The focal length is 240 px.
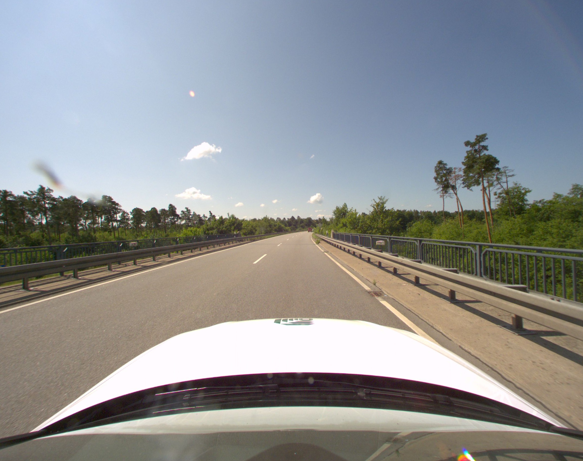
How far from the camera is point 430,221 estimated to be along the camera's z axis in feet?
191

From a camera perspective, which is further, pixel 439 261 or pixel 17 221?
pixel 17 221

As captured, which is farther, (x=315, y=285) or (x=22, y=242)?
(x=22, y=242)

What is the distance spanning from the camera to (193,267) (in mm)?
9869

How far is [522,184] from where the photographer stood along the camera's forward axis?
216 ft

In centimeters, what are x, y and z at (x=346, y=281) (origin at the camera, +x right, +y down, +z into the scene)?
(162, 146, 700)

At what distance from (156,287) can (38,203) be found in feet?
282

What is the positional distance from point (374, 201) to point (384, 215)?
2.23m

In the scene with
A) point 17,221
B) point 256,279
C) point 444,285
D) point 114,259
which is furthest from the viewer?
point 17,221

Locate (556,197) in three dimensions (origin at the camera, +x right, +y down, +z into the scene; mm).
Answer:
(66359, -8110, 59809)

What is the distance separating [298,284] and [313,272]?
2.02 m

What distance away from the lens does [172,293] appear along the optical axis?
5.92 meters

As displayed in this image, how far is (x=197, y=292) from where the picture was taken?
19.2 feet

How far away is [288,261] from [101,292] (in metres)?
7.05

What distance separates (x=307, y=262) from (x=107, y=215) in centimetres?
9129

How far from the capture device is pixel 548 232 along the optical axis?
1283 inches

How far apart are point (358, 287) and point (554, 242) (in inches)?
1487

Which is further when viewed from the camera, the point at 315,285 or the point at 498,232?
the point at 498,232

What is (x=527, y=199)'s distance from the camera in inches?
2618

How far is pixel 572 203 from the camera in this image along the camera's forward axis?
49.7m

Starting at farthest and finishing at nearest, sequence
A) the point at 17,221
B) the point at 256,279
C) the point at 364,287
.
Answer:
the point at 17,221 > the point at 256,279 > the point at 364,287

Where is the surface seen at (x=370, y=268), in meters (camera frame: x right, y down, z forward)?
(2.81, 1.33, 8.49)

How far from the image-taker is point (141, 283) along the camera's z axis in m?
6.87
